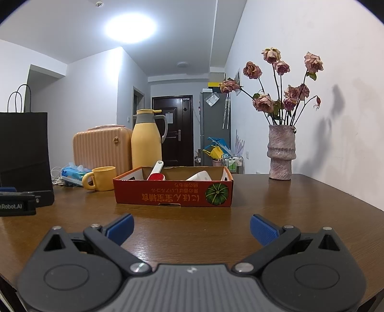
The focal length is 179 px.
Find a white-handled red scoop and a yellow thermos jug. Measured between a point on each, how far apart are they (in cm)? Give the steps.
White-handled red scoop: pixel (156, 174), depth ≈ 59.0 cm
Yellow thermos jug: pixel (147, 139), depth ≈ 73.9 cm
Gap in the image plane ≈ 16.5 cm
Depth gap = 73.9 - 59.0 = 14.9 cm
Total distance = √(gap in the image plane² + depth gap²) = √(16.5² + 14.9²) = 22.2 cm
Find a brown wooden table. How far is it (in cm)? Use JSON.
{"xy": [276, 211], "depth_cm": 41.0}
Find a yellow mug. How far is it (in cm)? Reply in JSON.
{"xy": [102, 178], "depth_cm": 59.1}
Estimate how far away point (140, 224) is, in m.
0.367
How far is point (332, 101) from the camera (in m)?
0.541
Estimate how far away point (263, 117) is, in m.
1.515
